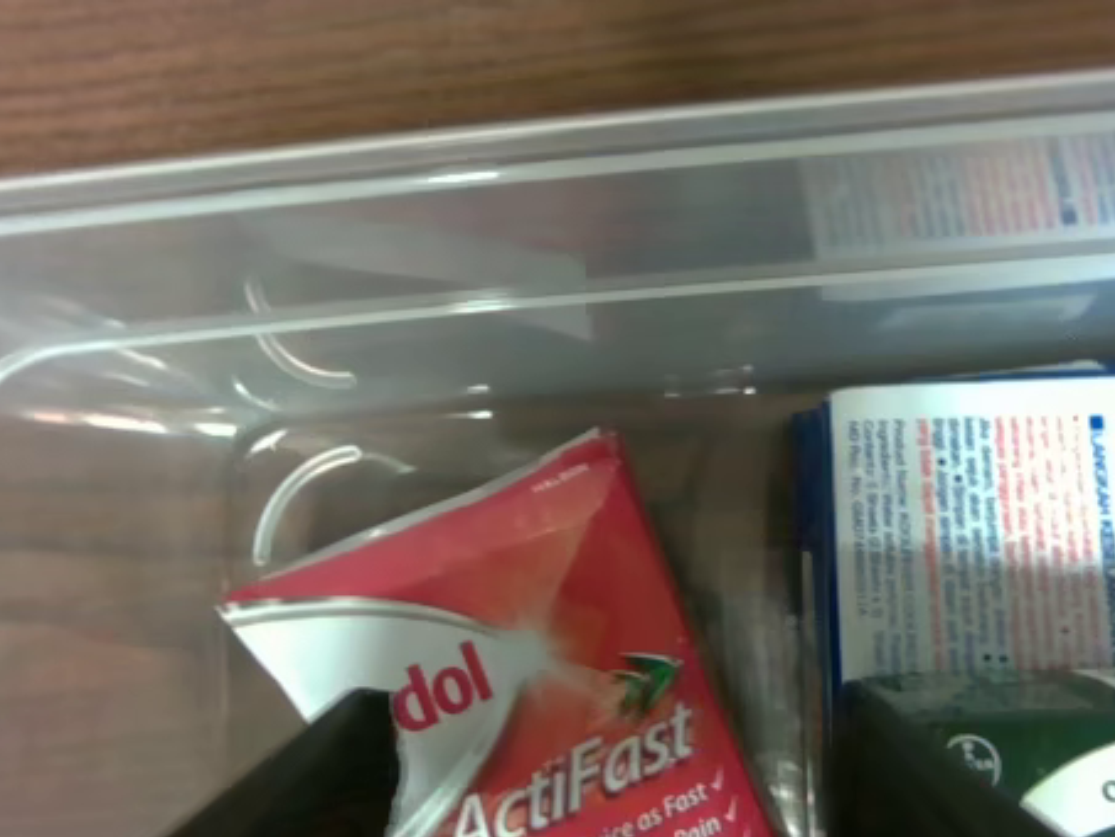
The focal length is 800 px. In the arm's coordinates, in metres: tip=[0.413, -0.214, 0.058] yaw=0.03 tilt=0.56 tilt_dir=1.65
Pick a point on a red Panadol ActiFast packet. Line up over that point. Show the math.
Red Panadol ActiFast packet: pixel (491, 606)
Where the gripper would land: (589, 689)
Error right in the image ≈ -0.016 m
Error up in the image ≈ 0.011 m
Image right, in the arm's axes = (cos(yaw), sin(yaw)) = (cos(0.03), sin(0.03)) = (1.000, 0.030)
Image up, in the arm's axes = (-sin(yaw), cos(yaw)) = (-0.030, 1.000)
Move = error right × image right + error up × image up = -0.016 × (1.000, 0.030) + 0.011 × (-0.030, 1.000) = (-0.016, 0.011) m
Target = tip + move = (0.413, -0.214) + (-0.016, 0.011) = (0.397, -0.203) m
Length of the move = √((-0.016)² + 0.011²) = 0.019 m
Lined up before the move (within 0.02 m)? 0.019 < 0.02, so yes
